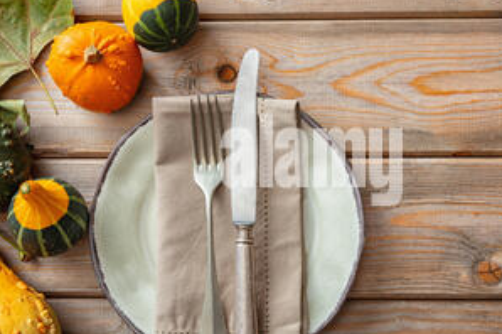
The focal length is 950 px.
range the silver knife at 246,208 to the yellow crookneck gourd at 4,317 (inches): 7.8
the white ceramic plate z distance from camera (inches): 29.2
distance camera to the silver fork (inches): 28.7
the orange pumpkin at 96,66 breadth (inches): 2.9
